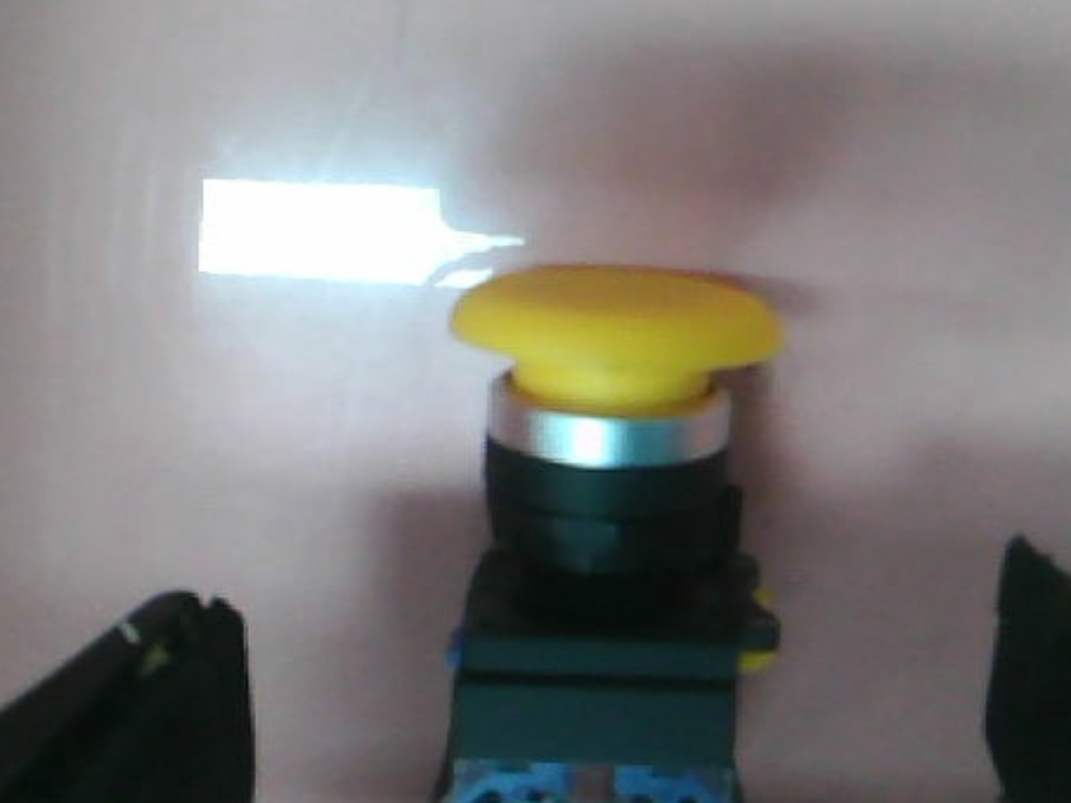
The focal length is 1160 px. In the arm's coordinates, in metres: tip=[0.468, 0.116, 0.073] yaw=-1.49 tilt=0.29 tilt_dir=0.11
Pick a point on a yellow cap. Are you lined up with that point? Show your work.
Yellow cap: pixel (604, 341)
Going straight down, the gripper lands at: (618, 621)
Offset right in the image ≈ 0.000 m
Offset up in the image ≈ 0.032 m
Image right, in the arm's axes = (cos(yaw), sin(yaw)) = (cos(-1.49), sin(-1.49)) = (0.081, -0.997)
Image up, in the arm's axes = (-sin(yaw), cos(yaw)) = (0.997, 0.081)
Move = offset right * image right + offset up * image up = 0.000 * (0.081, -0.997) + 0.032 * (0.997, 0.081) = (0.032, 0.003) m
Goal = tip + move = (0.468, 0.116) + (0.032, 0.003) = (0.500, 0.119) m
Distance to move = sqrt(0.032^2 + 0.003^2) = 0.032 m
Lined up (within 0.02 m)? 0.032 >= 0.02, so no
